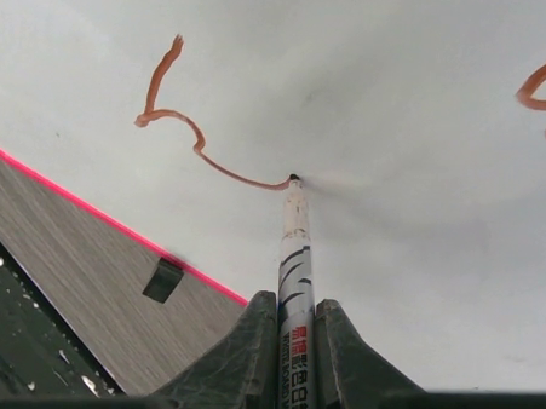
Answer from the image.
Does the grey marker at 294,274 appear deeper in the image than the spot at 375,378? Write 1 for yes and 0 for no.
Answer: 1
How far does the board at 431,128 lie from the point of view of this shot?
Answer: 14.2 centimetres
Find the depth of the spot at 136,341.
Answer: 31.4 centimetres
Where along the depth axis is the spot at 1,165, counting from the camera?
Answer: 28.7 centimetres
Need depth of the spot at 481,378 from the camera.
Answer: 23.6 centimetres
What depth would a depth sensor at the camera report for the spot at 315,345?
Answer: 12.2 centimetres
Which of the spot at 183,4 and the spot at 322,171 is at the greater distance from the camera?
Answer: The spot at 322,171
